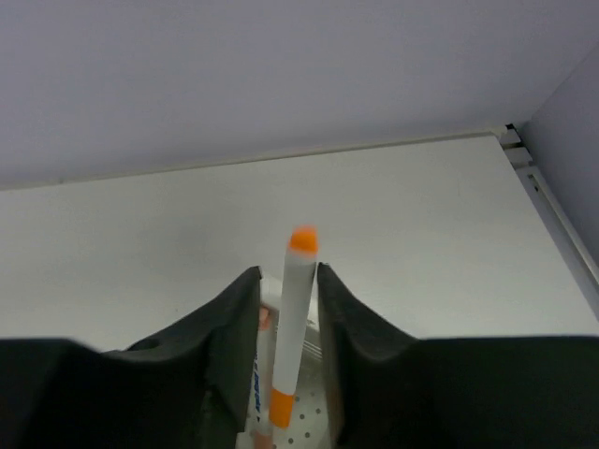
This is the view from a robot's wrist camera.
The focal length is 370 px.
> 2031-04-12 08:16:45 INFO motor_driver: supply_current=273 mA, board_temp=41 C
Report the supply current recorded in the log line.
The supply current recorded is 273 mA.
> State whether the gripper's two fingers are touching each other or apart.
Apart
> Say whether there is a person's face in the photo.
No, there isn't.
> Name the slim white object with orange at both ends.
It looks like a marker or pen.
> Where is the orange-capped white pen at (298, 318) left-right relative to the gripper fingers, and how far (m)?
Right: 0.004 metres.
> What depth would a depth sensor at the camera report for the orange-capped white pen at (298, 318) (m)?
0.167 metres.
